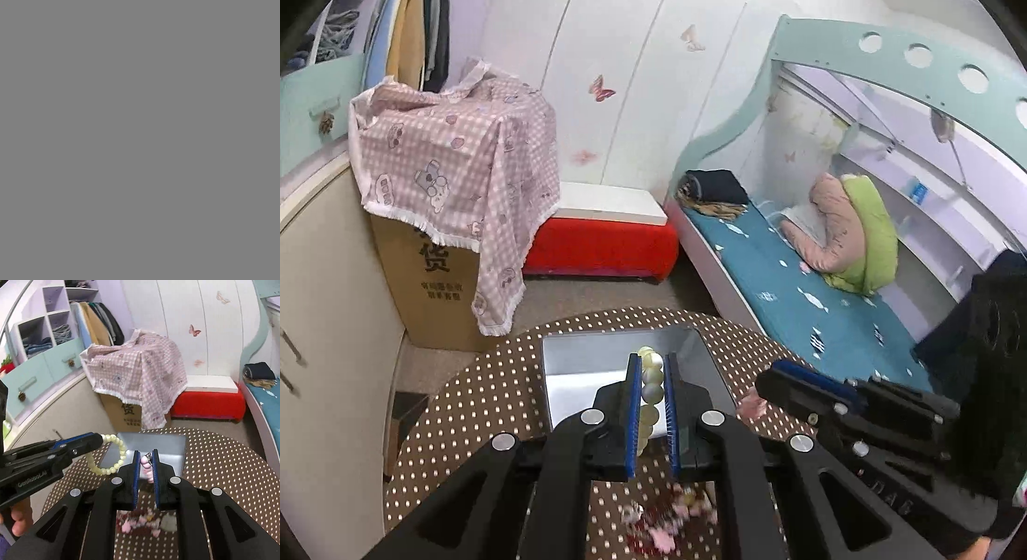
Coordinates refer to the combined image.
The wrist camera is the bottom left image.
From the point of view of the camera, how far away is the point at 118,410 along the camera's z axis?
1.05 m

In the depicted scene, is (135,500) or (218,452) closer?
(135,500)

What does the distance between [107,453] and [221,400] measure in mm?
1158

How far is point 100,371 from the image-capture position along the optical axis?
0.83 meters

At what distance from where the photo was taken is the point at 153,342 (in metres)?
0.94

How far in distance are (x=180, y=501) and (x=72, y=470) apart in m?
0.34

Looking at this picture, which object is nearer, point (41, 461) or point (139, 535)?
point (41, 461)

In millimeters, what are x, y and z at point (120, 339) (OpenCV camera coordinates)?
(-205, -815, 1166)

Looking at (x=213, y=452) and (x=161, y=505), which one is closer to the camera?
(x=161, y=505)

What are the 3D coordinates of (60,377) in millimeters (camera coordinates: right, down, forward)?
(-557, -296, 776)

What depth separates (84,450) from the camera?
125mm

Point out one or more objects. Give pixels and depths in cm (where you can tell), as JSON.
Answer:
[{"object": "dotted counter", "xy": [223, 463], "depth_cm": 22.8}, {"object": "grey tray", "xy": [168, 443], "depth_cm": 25.3}, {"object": "pale yellow bead bracelet", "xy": [113, 456]}]

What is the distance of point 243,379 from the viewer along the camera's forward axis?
1.01 metres

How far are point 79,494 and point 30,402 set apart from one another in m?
0.83

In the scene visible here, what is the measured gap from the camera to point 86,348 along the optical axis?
35.62 inches

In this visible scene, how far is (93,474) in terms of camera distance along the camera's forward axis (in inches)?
11.37

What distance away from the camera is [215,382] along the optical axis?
111.8 centimetres

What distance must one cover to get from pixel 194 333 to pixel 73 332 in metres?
1.13
